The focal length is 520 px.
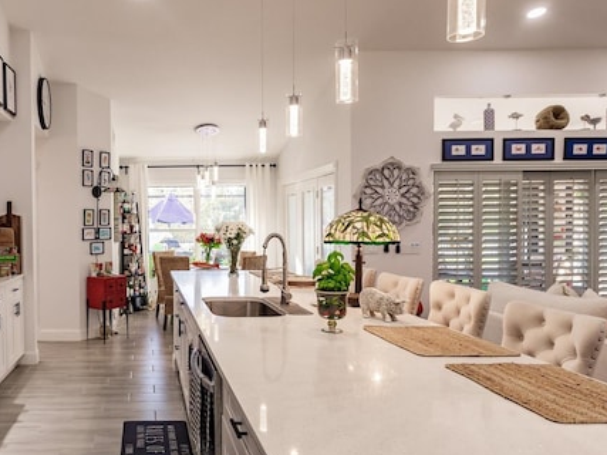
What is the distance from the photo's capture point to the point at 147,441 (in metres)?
3.19

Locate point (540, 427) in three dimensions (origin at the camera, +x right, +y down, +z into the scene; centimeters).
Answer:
(52, 44, 116)

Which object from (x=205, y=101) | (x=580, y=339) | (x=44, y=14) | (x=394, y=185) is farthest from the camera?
(x=205, y=101)

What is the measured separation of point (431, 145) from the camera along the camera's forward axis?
583 centimetres

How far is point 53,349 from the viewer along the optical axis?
557cm

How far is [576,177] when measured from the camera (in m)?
6.02

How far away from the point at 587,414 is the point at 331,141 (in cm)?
541

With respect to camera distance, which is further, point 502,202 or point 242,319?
point 502,202

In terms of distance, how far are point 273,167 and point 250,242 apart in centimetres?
151

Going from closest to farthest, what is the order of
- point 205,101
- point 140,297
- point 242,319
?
point 242,319 < point 205,101 < point 140,297

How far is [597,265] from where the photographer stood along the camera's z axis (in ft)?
19.7

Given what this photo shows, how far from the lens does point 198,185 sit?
8938mm

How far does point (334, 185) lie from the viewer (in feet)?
20.5

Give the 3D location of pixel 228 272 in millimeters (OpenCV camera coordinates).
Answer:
(-768, 455, 5181)

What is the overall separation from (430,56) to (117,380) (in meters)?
4.64

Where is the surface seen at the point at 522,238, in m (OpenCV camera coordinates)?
(2.42, 0.13, 5.94)

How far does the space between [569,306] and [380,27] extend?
354 cm

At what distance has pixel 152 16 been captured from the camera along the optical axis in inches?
195

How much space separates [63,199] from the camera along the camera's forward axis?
607 cm

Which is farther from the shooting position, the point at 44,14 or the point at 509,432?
the point at 44,14

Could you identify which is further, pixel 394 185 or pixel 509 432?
pixel 394 185

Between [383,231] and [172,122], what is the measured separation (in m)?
5.86

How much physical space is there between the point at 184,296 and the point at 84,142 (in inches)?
148
